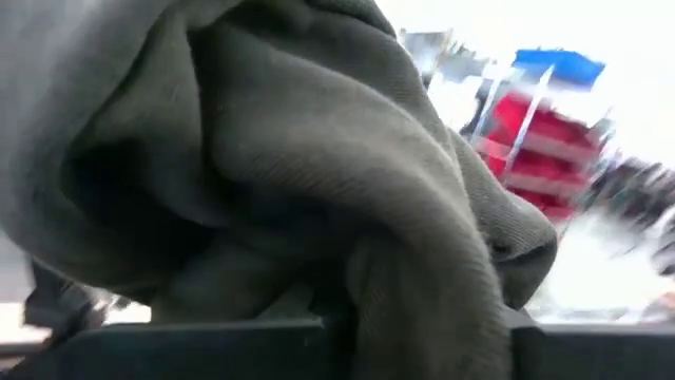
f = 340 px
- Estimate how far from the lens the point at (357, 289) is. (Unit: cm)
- Around 7 centimetres
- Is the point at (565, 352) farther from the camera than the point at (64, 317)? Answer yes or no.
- No
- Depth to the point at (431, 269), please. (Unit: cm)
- Around 6 centimetres
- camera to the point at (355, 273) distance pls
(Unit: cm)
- Around 7 centimetres
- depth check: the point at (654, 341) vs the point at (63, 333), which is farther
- The point at (63, 333)
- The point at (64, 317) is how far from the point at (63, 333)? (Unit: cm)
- Around 2 centimetres
